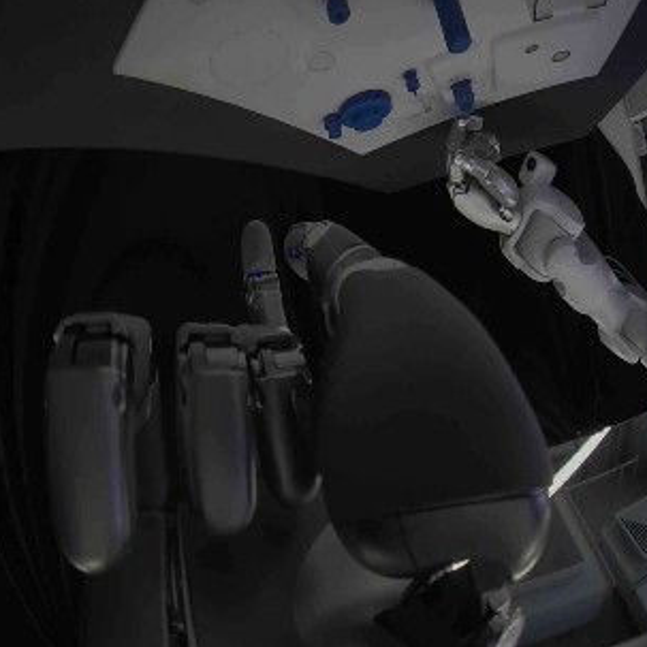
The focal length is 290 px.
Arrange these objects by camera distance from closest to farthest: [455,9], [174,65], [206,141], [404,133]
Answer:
[455,9] < [174,65] < [206,141] < [404,133]

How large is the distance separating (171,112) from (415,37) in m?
0.217

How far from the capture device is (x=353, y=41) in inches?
6.96

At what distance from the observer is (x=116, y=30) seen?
112 millimetres

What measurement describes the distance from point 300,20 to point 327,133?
192mm

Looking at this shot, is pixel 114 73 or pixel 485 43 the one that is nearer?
pixel 114 73

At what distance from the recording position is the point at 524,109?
353 millimetres

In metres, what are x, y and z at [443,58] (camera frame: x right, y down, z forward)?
(0.115, -0.200, 0.213)

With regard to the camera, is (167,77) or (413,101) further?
(413,101)

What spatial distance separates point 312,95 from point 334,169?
0.250 metres

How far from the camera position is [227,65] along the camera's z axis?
17.7 centimetres

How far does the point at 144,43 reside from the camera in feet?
0.415

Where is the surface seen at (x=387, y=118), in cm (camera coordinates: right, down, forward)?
(8.6, -21.7, 33.7)

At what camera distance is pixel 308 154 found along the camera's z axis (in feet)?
1.318

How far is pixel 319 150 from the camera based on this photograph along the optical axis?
1.290 feet

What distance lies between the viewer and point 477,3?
5.65 inches

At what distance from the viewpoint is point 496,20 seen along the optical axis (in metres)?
0.160

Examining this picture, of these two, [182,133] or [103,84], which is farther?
[182,133]

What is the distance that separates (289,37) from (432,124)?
0.954 feet

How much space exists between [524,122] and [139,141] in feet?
2.015

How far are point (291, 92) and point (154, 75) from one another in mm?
128

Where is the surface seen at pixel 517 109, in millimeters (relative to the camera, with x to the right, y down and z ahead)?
(320, -273, 353)

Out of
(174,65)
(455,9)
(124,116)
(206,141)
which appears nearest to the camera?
(455,9)
